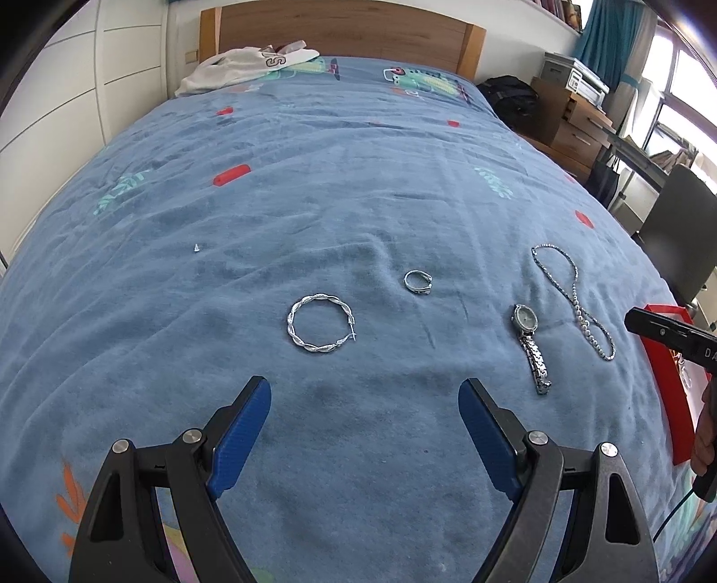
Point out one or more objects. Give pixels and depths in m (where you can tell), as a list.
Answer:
- twisted silver hoop [321, 330]
- silver watch [531, 348]: 0.175 m
- beaded necklace [574, 301]
- small ring [418, 283]

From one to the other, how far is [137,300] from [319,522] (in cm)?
18.3

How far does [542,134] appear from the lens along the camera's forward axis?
1.187 metres

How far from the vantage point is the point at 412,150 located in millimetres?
358

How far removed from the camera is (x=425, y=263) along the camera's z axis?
0.672 ft

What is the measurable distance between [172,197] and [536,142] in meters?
1.728

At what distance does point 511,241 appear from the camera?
0.819 ft

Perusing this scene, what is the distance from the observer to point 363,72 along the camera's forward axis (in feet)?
2.697

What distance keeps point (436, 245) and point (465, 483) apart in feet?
0.582

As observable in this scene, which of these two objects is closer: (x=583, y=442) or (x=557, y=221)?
(x=583, y=442)

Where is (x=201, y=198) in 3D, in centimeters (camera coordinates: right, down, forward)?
(-16.1, -10.6, 22.5)

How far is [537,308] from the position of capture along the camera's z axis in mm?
198

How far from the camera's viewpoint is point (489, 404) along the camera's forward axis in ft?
0.288

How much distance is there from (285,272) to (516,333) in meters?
0.171

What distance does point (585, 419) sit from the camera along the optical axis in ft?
0.463

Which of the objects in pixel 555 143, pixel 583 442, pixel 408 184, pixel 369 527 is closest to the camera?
pixel 369 527

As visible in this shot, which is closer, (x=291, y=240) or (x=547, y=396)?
(x=547, y=396)

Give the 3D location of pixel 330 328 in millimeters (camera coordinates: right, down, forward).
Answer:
(-20, 14, 162)
